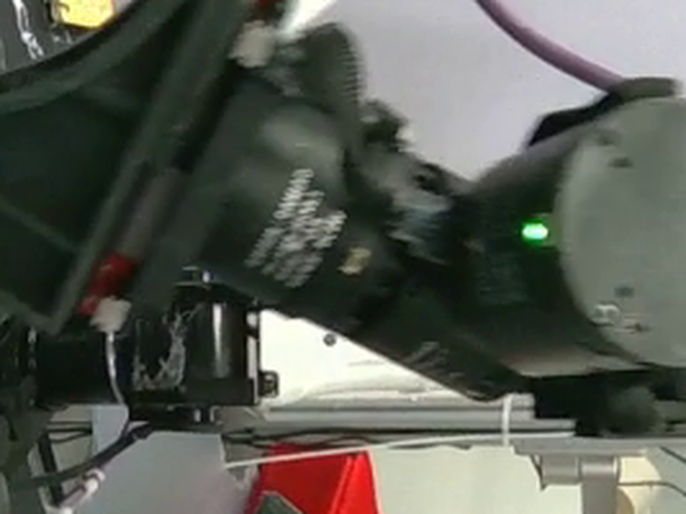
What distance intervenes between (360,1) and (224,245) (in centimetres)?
51.4

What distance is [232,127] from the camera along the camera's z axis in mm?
250

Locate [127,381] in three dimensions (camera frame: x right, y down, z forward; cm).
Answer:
(-12.0, 6.9, 55.3)

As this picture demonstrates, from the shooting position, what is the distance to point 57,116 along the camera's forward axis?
0.821 ft

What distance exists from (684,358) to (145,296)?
12.8cm

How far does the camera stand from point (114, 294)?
266mm

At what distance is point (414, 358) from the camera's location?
29.8cm

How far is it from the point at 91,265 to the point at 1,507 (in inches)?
5.54

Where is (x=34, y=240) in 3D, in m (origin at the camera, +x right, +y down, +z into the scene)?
(-0.081, -0.005, 0.259)

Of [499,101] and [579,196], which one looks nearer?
[579,196]

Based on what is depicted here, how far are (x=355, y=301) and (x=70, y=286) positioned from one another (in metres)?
0.078

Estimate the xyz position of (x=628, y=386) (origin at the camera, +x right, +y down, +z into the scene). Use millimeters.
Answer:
(81, 38, 310)

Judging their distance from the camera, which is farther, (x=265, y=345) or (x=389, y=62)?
(x=389, y=62)

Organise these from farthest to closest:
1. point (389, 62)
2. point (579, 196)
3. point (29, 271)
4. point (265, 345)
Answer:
point (389, 62)
point (265, 345)
point (29, 271)
point (579, 196)

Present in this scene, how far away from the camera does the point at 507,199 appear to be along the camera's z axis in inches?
9.71

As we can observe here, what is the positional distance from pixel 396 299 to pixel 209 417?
285mm

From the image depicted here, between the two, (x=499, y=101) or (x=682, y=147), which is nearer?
(x=682, y=147)

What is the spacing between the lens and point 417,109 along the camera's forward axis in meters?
0.784

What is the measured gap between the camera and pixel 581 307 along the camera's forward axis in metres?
0.227

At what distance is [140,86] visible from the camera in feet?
0.812

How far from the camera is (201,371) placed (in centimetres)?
52.4

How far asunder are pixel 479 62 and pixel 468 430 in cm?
26.9

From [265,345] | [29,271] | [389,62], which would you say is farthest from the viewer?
[389,62]
